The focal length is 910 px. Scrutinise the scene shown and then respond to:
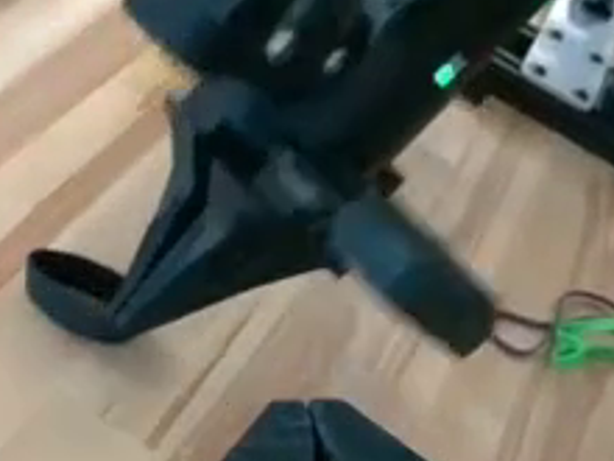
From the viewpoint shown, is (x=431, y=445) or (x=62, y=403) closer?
(x=62, y=403)

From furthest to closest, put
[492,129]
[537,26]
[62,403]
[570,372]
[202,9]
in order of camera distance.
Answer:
[537,26], [492,129], [570,372], [62,403], [202,9]

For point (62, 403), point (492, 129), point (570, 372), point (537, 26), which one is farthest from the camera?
point (537, 26)

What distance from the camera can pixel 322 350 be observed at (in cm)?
40.3

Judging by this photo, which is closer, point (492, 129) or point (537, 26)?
point (492, 129)

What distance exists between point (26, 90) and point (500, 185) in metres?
0.27

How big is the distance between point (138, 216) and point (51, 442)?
0.12 meters

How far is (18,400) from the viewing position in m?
0.33

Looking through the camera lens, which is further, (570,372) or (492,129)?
(492,129)

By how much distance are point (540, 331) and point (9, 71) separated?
0.975 ft

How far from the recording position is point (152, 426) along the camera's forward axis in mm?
346

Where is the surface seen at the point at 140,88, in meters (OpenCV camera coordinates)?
(-0.089, -0.075, 0.478)

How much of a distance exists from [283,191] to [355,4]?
5.9cm

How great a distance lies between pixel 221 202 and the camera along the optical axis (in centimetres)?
29.9

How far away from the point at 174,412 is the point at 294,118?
0.14 m

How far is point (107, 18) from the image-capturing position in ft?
1.66

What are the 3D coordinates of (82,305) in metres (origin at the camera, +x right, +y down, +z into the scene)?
(-0.090, 0.030, 0.353)

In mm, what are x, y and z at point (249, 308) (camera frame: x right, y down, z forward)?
(-26, 35, 404)

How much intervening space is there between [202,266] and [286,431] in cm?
21.4

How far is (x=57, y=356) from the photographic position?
35.1 centimetres

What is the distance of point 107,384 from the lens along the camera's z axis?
35.1 centimetres

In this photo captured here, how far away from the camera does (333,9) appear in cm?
26.2

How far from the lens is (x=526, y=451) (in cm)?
40.7
